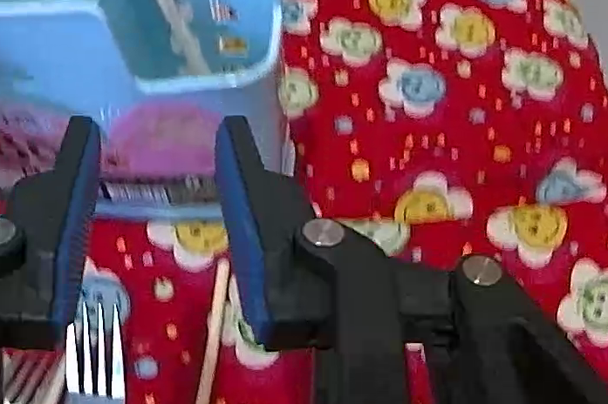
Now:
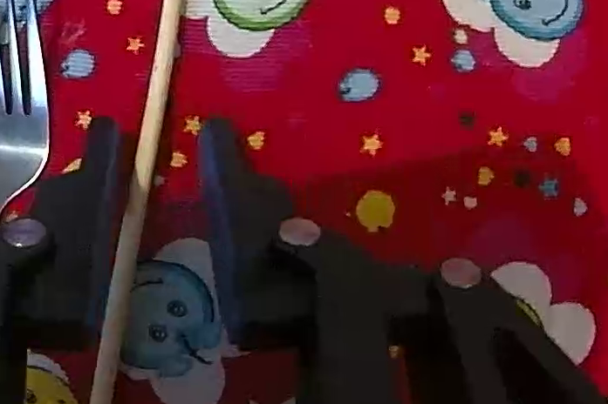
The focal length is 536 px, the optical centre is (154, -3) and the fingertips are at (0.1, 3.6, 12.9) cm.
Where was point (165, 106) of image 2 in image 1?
[209, 400]
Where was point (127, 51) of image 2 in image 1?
[181, 362]
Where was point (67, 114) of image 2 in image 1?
[137, 397]
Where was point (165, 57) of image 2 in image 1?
[209, 372]
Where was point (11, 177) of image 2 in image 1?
out of view
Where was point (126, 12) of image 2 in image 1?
[180, 337]
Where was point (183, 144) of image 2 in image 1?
out of view
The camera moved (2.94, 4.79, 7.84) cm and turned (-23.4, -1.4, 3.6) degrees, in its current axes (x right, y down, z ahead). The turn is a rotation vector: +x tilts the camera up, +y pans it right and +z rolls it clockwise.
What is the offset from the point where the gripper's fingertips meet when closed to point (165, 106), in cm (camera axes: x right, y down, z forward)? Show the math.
Match in image 1: (209, 400)
Lens distortion: too large to triangulate
Depth by eye ≈ 12.7 cm
Right of the camera = (x − centre x) × depth / focal length = (165 − 154) × 12.7 / 536 = 0.3 cm
Down from the camera = (y − centre y) × depth / focal length = (106 − (-3)) × 12.7 / 536 = 2.6 cm
Offset = (right, down, depth) − fingertips = (0.3, 2.6, 12.7) − (0.1, 3.6, 12.9) = (0.2, -1.0, -0.2) cm
Between the fingers? maybe
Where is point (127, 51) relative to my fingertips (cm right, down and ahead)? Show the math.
Match in image 1: (181, 362)
Lens distortion: too large to triangulate
Depth by eye ≈ 14.2 cm
Right of the camera = (x − centre x) × depth / focal length = (127 − 154) × 14.2 / 536 = -0.7 cm
Down from the camera = (y − centre y) × depth / focal length = (51 − (-3)) × 14.2 / 536 = 1.4 cm
Offset = (right, down, depth) − fingertips = (-0.7, 1.4, 14.2) − (0.1, 3.6, 12.9) = (-0.8, -2.2, 1.3) cm
Between the fingers? no
